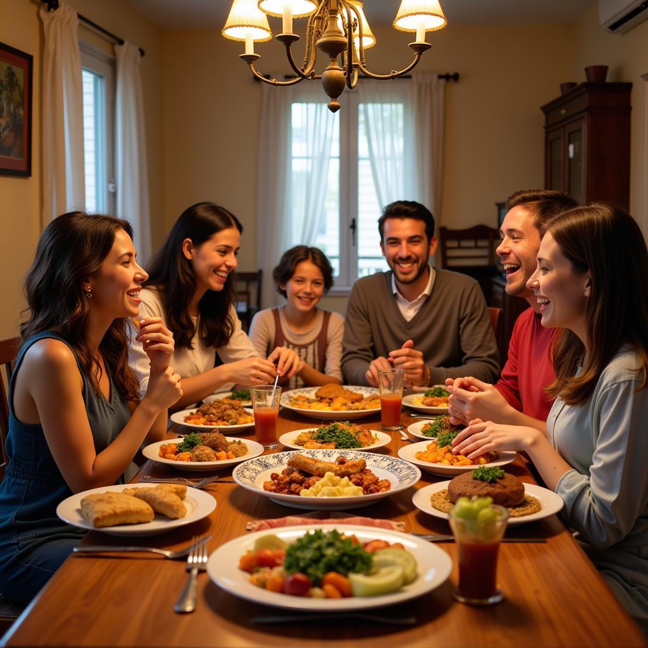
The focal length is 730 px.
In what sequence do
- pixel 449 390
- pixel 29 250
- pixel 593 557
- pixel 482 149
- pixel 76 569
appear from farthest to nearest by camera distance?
pixel 482 149 → pixel 29 250 → pixel 449 390 → pixel 593 557 → pixel 76 569

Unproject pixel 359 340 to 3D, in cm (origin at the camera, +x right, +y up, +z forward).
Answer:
(16, -7, 322)

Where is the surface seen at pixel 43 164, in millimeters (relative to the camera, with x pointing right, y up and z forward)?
(-1580, 901, 4137)

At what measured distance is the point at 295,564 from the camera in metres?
1.04

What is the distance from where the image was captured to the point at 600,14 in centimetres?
518

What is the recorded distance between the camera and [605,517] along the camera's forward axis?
4.62 ft

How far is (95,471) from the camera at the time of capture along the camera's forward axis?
5.54 feet

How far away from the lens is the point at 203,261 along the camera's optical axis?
2.80 meters

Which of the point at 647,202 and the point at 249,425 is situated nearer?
the point at 249,425

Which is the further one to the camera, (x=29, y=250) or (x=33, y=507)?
(x=29, y=250)

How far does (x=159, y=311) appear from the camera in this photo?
2.74 metres

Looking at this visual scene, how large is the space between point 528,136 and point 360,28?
4.65m

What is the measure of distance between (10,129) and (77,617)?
3457 millimetres

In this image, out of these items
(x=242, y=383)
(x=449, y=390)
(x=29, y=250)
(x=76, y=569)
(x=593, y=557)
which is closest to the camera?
(x=76, y=569)

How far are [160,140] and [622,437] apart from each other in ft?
19.3

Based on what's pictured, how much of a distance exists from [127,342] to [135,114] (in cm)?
383

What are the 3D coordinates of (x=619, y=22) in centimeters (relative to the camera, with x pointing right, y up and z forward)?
(198, 202, 490)

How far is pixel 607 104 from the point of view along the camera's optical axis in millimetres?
4926

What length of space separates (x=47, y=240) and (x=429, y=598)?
131 centimetres

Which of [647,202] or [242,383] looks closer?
[242,383]

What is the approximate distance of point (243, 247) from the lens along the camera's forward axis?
6.70 m

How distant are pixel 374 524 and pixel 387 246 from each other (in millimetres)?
2094

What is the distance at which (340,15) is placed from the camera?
213cm
